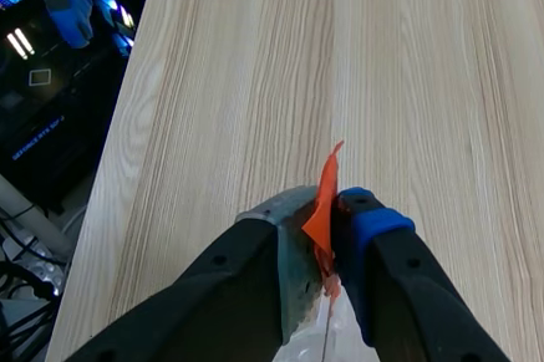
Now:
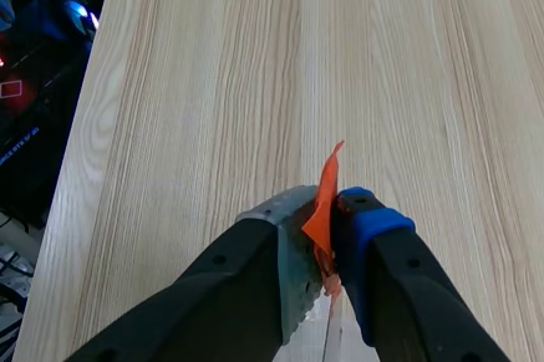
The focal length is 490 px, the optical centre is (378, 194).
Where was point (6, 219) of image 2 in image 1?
[31, 205]
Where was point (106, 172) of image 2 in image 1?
[142, 169]
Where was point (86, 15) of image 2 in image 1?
[116, 8]
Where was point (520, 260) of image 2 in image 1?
[538, 279]
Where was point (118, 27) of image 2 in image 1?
[159, 27]
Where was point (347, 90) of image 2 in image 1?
[377, 102]
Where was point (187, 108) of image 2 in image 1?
[222, 111]
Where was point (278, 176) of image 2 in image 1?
[307, 182]
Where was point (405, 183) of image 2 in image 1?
[429, 197]
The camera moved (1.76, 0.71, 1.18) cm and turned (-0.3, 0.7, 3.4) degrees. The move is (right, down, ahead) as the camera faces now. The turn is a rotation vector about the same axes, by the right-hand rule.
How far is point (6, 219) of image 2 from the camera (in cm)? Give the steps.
Match in image 1: (31, 205)
Lens distortion: too large to triangulate
Depth ≈ 89.3 cm
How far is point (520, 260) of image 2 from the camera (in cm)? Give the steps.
Match in image 1: (538, 279)
Lens distortion: small
Corrected for the turn = (538, 279) rotated by (0.3, -0.7, -3.4) degrees = (536, 267)
Parallax in x = 536 − 520 = 16 px
Pixels from centre = 536 − 378 = 158 px
Depth = (focal length × move right − pixels from centre × move ahead) ÷ parallax = (490 × 1.76 − 158 × 1.18) ÷ 16 = (862.4 − 186.44) ÷ 16 = 675.96 ÷ 16 = 42.2 cm
